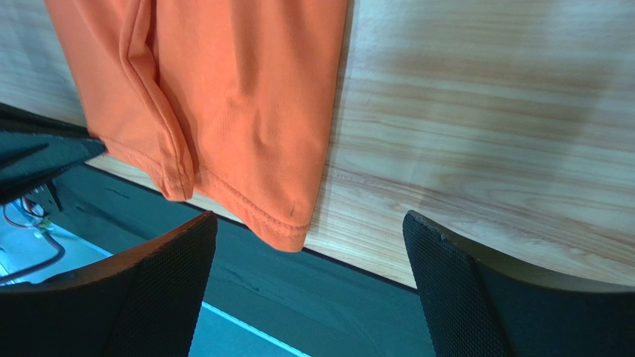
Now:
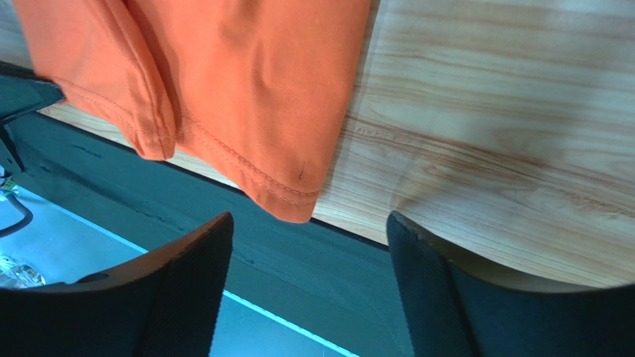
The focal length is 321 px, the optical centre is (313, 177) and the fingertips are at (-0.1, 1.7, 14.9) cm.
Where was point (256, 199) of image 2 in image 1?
[257, 232]
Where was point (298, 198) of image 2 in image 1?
[291, 231]
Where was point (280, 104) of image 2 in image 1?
[274, 157]
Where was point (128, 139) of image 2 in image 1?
[156, 184]
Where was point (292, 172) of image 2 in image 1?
[285, 209]
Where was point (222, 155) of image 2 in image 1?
[229, 196]
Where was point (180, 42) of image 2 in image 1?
[198, 110]
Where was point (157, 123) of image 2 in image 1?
[179, 171]
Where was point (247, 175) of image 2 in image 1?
[250, 212]
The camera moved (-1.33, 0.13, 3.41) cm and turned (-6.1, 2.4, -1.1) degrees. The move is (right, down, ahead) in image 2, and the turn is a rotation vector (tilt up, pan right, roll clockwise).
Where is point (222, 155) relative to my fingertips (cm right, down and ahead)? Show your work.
In image 1: (229, 196)
Lens distortion: small
Without the rotation = (229, 196) rotated by (6.1, -2.4, 1.1) degrees = (214, 160)
Disparity in x = 214 − 222 = -8 px, too small to triangulate
Depth ≈ 16.9 cm
Right of the camera = (x − centre x) × depth / focal length = (222 − 313) × 16.9 / 321 = -4.8 cm
Down from the camera = (y − centre y) × depth / focal length = (155 − 177) × 16.9 / 321 = -1.2 cm
Offset = (right, down, depth) − fingertips = (-4.8, -1.2, 16.9) − (-0.1, 1.7, 14.9) = (-4.7, -2.9, 2.0) cm
Between the fingers? no
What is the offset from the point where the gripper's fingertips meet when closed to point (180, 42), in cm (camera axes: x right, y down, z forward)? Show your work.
In image 1: (198, 110)
Lens distortion: small
Without the rotation = (198, 110) rotated by (6.1, -2.4, 1.1) degrees = (181, 69)
Disparity in y = 69 − 42 = 27 px
Pixels from centre = 69 − 177 = -108 px
Depth = (focal length × move down − pixels from centre × move ahead) / disparity = (321 × 0.13 − (-108) × 3.41) / 27 = (41.73 − (-368.28)) / 27 = 410.01 / 27 = 15.2 cm
Right of the camera = (x − centre x) × depth / focal length = (180 − 313) × 15.2 / 321 = -6.3 cm
Down from the camera = (y − centre y) × depth / focal length = (42 − 177) × 15.2 / 321 = -6.4 cm
Offset = (right, down, depth) − fingertips = (-6.3, -6.4, 15.2) − (-0.1, 1.7, 14.9) = (-6.2, -8.1, 0.3) cm
Between the fingers? no
